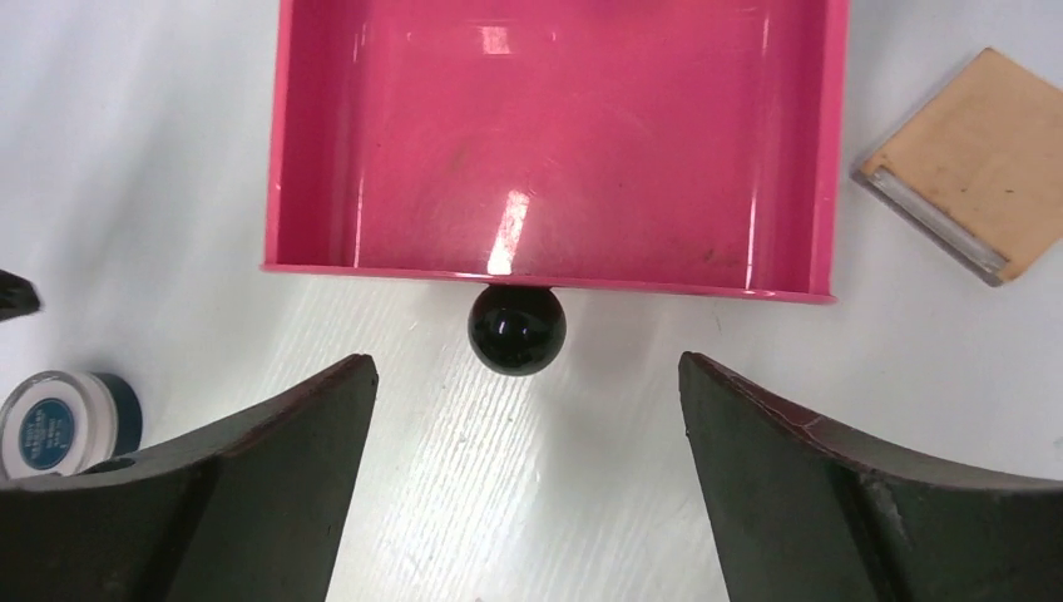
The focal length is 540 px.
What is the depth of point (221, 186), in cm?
29.5
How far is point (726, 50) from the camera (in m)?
0.173
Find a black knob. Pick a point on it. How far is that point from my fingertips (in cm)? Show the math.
Where the fingertips would meet: pixel (522, 364), depth: about 15.0 cm
Black knob: pixel (518, 314), depth: about 16.3 cm
Ahead = object depth - fingertip depth = 16.3 - 15.0 = 1.3 cm
Right of the fingertips: about -0.2 cm
Down from the fingertips: about -1.3 cm
Straight-line distance = sqrt(ahead^2 + right^2 + down^2) = sqrt(1.3^2 + (-0.2)^2 + (-1.3)^2) = 1.8 cm
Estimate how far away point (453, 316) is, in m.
0.251
